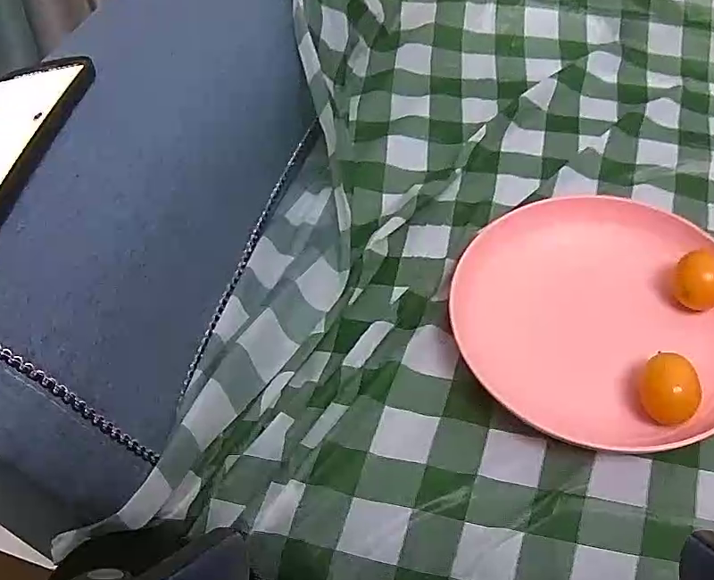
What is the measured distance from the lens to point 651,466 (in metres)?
0.33

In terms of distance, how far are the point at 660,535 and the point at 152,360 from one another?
278 millimetres

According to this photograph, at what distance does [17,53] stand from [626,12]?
2.419 ft

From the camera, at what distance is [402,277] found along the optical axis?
17.17 inches

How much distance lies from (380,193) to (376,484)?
0.746 ft

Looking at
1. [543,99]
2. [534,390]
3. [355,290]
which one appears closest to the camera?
[534,390]

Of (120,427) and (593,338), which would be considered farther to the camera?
(593,338)

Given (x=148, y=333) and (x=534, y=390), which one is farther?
(x=534, y=390)

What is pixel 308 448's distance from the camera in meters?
0.35

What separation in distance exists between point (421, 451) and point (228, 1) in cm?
33.8

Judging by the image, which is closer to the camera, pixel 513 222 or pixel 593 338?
pixel 593 338

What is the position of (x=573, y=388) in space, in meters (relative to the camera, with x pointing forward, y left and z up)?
(0.362, -0.123, -0.056)

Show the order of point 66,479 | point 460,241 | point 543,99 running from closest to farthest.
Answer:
point 66,479
point 460,241
point 543,99

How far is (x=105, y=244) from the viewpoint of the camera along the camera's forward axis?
1.025 ft

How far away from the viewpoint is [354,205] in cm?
46.3

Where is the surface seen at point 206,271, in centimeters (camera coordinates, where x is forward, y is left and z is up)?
(38.1, 8.8, 1.2)

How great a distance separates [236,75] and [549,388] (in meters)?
0.28

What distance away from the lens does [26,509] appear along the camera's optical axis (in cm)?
29.1

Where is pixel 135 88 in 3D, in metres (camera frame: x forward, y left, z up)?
(0.369, 0.134, 0.121)

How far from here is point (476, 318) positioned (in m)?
0.39

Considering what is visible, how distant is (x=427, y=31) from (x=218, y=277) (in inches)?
13.05

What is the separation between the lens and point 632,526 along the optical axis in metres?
0.31

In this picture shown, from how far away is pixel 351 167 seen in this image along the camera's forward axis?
0.48 meters
